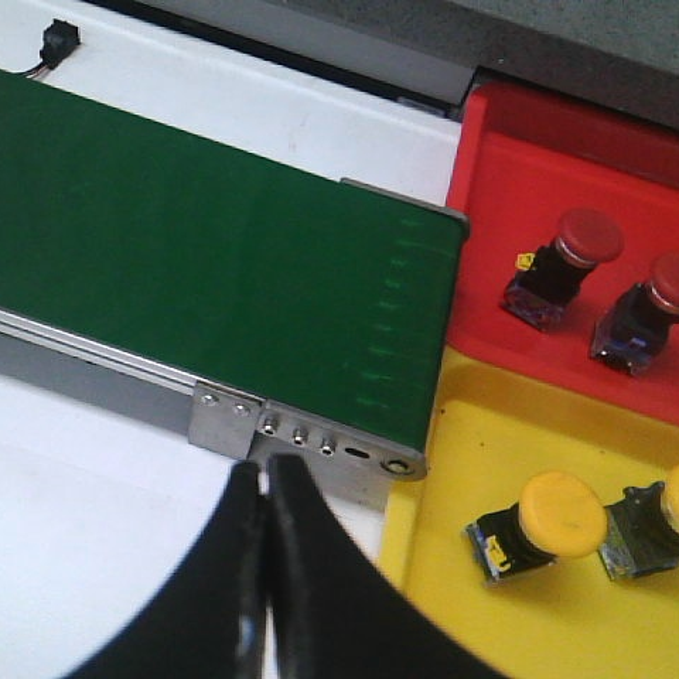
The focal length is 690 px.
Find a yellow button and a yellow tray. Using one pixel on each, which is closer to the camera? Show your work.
Yellow button: pixel (559, 509), depth ≈ 29.8 cm
Yellow tray: pixel (563, 621), depth ≈ 34.8 cm
Depths: 29.8 < 34.8
Closer: yellow button
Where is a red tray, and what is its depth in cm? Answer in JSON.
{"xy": [541, 154], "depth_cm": 53.6}
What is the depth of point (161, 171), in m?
0.387
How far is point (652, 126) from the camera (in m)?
0.502
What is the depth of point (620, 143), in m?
0.516
